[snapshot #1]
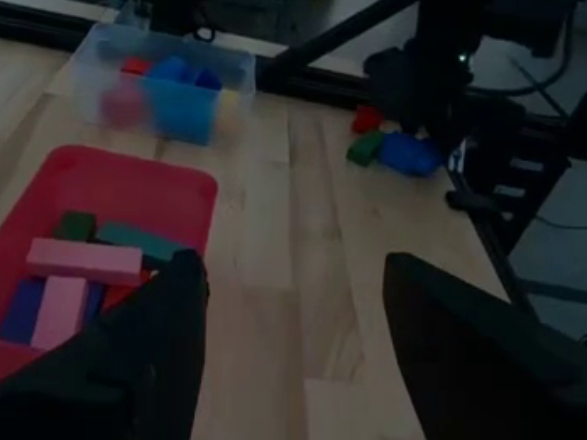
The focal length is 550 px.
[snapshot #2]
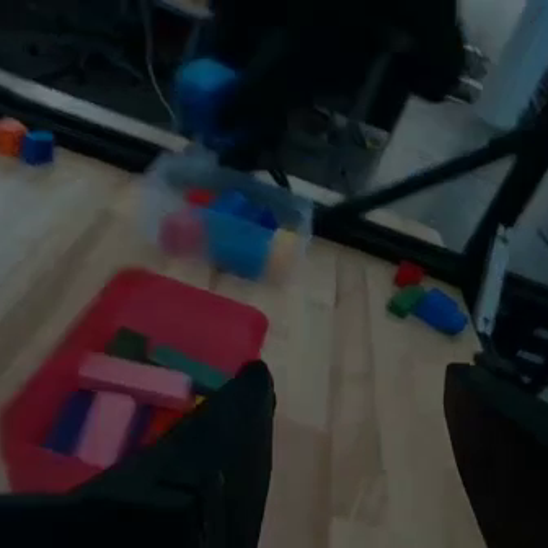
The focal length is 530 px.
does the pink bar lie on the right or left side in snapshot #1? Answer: left
